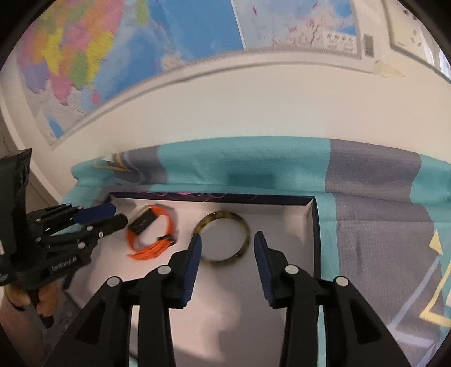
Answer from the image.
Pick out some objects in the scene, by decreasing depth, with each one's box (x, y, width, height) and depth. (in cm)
orange smartwatch: [127, 205, 49, 55]; 20.6 cm
brown bangle bracelet: [193, 211, 57, 54]; 19.2 cm

